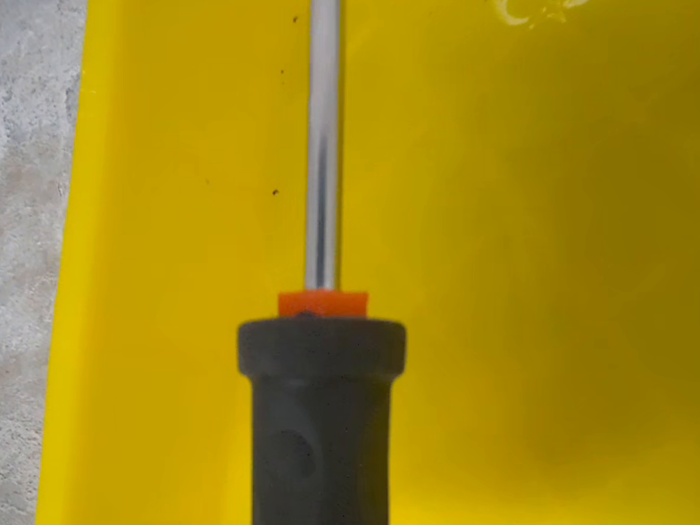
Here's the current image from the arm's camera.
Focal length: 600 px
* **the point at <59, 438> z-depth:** 13.7 centimetres
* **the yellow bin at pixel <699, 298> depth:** 15.4 centimetres
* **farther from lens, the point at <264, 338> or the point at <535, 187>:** the point at <535, 187>
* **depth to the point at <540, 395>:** 16.2 centimetres
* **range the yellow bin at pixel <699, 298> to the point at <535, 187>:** 4.9 centimetres
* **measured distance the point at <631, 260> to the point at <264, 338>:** 12.2 centimetres
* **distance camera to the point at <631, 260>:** 16.2 centimetres
